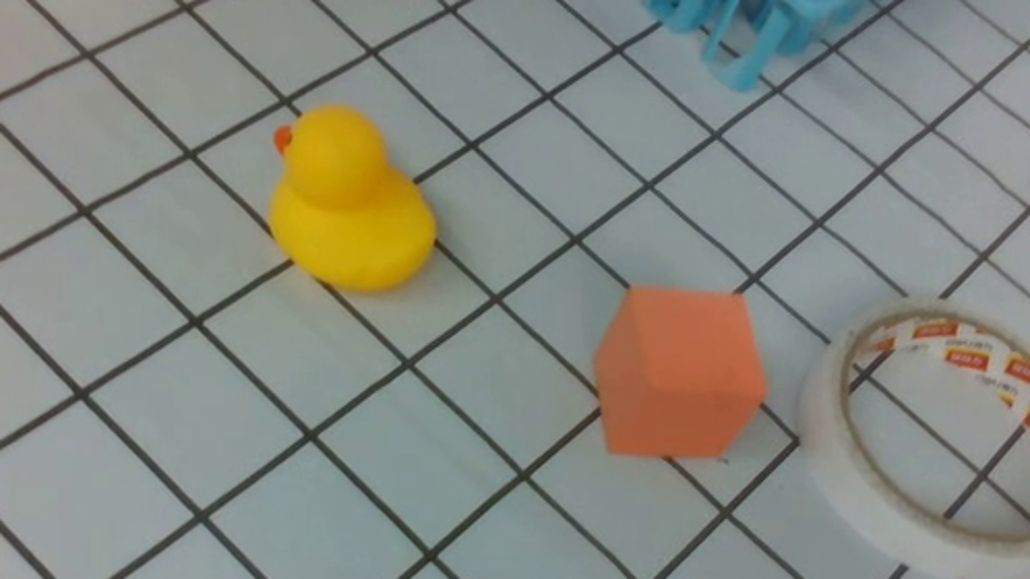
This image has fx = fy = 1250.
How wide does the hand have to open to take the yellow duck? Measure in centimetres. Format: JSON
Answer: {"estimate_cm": 4.0}
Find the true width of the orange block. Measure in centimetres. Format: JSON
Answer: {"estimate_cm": 5.3}
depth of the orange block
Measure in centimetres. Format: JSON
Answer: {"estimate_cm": 35.0}
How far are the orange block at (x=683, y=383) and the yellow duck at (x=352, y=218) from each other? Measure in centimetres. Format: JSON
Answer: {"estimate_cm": 10.8}
